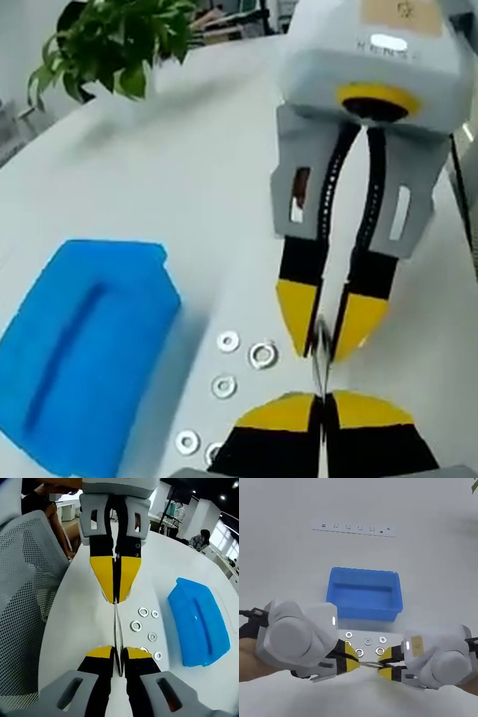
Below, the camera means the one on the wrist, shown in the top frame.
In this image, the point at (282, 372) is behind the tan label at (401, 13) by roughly 12 cm.
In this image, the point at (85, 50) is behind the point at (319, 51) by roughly 44 cm.
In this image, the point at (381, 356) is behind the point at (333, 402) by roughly 8 cm.
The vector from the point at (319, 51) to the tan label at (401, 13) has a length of 3 cm.
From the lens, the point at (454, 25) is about 7 cm away.
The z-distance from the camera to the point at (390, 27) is 7 cm.
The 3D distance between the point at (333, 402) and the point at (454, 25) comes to 13 cm.
